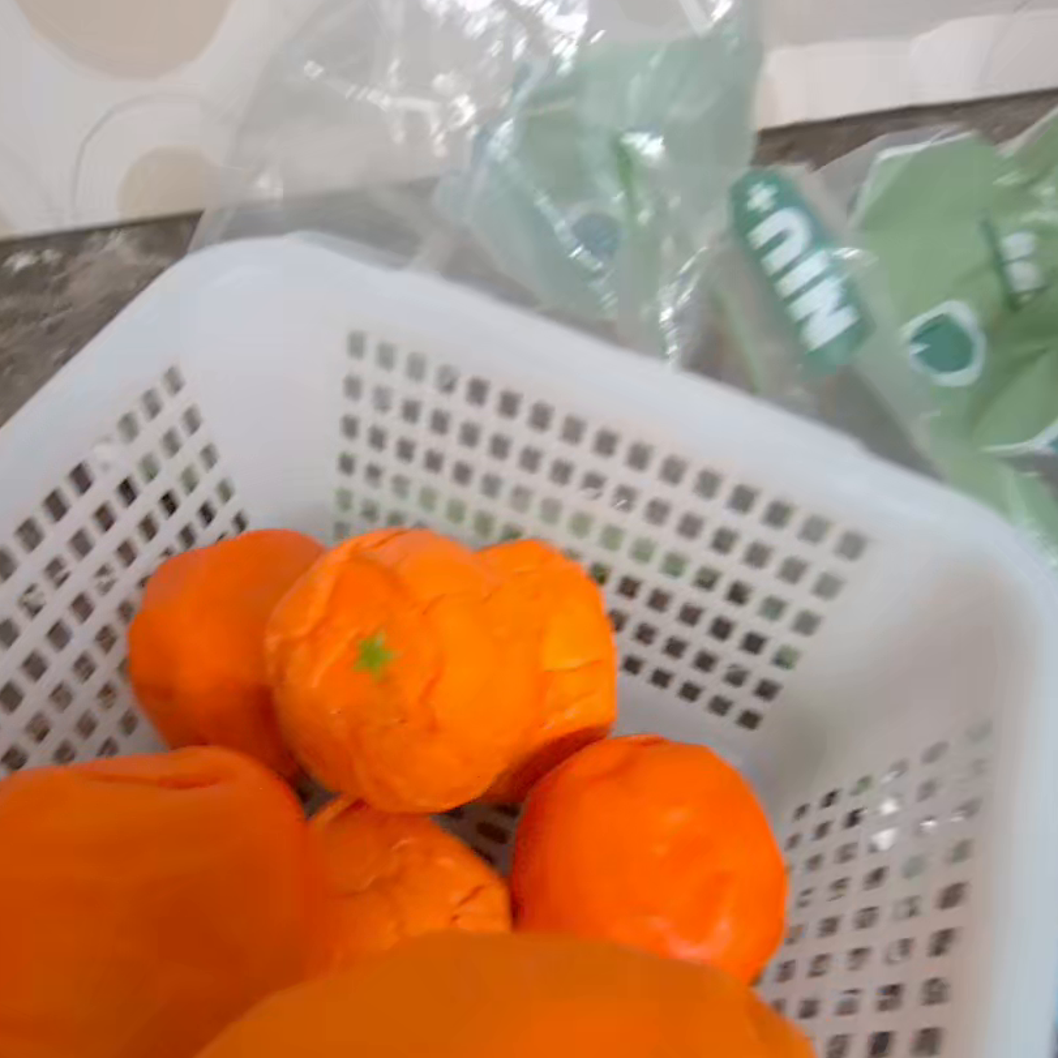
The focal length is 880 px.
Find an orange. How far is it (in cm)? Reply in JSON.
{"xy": [646, 855], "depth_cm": 21.4}
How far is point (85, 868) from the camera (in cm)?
15.4
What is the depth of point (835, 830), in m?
0.25
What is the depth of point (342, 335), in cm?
26.6
